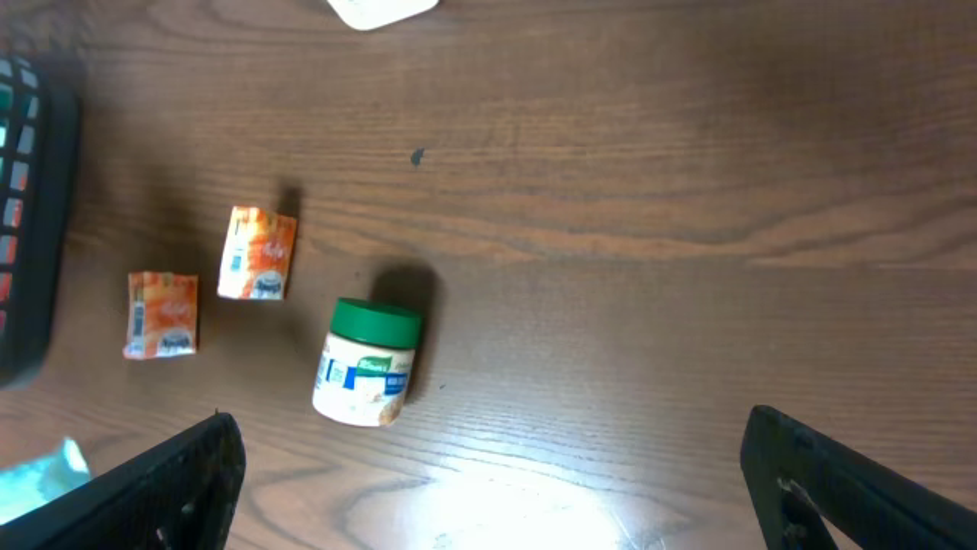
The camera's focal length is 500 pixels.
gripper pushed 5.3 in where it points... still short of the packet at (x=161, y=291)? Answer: yes
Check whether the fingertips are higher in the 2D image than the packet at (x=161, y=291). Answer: no
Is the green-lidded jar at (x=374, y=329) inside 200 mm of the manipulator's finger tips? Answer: no
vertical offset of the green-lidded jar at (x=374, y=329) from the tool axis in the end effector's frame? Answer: down: 11.0 cm
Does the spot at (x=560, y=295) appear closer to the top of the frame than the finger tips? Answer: yes
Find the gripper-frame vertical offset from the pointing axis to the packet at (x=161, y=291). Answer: down: 12.3 cm
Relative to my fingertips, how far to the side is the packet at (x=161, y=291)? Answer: left: 28.6 cm
